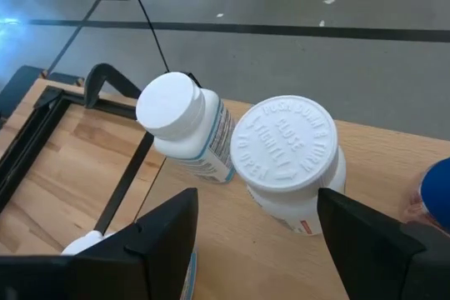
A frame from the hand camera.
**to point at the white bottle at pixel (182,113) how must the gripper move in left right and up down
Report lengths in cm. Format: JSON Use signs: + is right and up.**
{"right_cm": -4.0, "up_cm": 2.3}

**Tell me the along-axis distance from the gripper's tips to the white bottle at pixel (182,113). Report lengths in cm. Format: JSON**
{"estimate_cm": 5.2}

